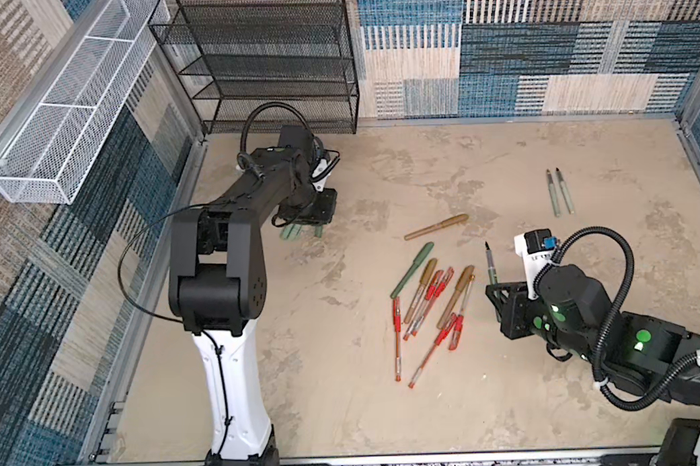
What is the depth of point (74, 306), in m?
0.830
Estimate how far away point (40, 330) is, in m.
0.757
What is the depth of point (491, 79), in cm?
118.2
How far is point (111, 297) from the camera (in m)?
0.922
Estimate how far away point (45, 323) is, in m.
0.766
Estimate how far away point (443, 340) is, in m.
0.890
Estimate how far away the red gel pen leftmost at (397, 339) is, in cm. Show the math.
Physical size ≈ 14.5 cm
Endpoints: (397, 297), (397, 381)
Size in the image = 381 - 297 = 84 px
Focal length ≈ 510 px
Depth = focal length × physical size / size in the image = 510 × 14.5 / 84 = 88.0 cm
